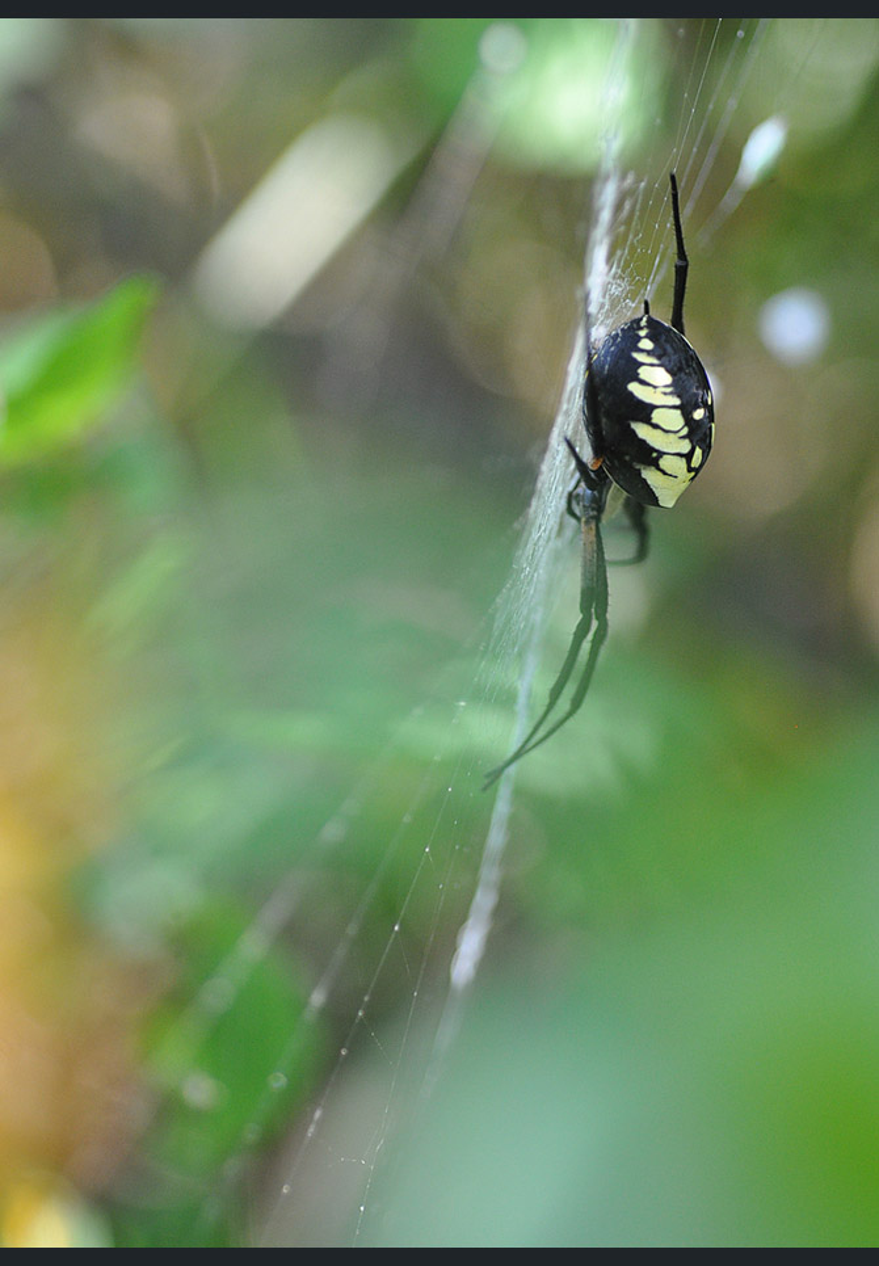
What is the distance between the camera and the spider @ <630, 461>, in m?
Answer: 0.134
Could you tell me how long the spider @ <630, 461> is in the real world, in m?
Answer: 0.060
